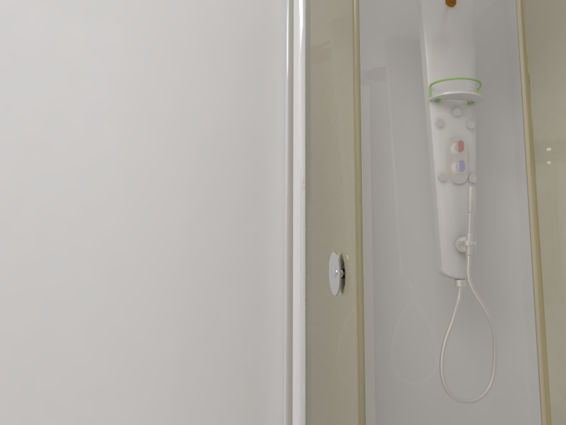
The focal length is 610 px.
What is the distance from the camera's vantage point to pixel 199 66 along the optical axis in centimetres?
206

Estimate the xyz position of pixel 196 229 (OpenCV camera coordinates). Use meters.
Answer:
(-0.28, 0.06, 1.98)

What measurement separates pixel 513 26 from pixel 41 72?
169cm

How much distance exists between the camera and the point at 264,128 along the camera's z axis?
6.80 feet

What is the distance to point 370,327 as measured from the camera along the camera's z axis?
6.65 ft

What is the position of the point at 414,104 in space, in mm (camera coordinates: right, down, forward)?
(472, -387, 2170)

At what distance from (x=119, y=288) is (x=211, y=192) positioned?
423 millimetres

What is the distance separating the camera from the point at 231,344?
195 cm

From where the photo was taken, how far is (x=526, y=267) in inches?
84.0

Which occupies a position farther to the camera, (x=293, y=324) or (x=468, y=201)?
(x=468, y=201)

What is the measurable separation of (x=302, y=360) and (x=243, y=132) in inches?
32.2

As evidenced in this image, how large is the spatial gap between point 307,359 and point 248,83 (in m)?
0.98

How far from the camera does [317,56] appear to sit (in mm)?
1666

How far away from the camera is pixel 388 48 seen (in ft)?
7.15

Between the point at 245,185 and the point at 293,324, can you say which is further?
the point at 245,185

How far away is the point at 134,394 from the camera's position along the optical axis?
1.88 m

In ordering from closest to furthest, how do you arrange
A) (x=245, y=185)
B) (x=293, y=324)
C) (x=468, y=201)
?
(x=293, y=324) → (x=468, y=201) → (x=245, y=185)

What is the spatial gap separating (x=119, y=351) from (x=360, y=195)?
94cm

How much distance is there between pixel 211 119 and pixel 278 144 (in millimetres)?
240

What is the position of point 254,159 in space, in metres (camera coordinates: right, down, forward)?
(-0.10, -0.18, 2.05)

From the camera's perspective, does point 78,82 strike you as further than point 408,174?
No

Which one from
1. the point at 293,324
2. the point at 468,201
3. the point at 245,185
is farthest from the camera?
the point at 245,185

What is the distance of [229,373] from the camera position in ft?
6.37
